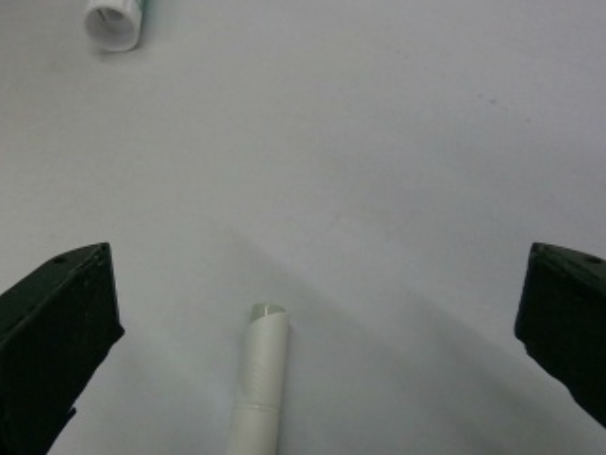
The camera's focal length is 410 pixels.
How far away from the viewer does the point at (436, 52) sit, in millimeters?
Roughly 183 mm.
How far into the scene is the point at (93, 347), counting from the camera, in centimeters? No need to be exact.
Roughly 8 cm.
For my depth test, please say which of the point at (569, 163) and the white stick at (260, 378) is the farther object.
The point at (569, 163).
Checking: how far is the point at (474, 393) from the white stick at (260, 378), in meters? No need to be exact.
Roughly 0.06 m.
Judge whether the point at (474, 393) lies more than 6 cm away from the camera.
Yes.
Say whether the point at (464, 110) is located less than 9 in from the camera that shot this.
Yes.
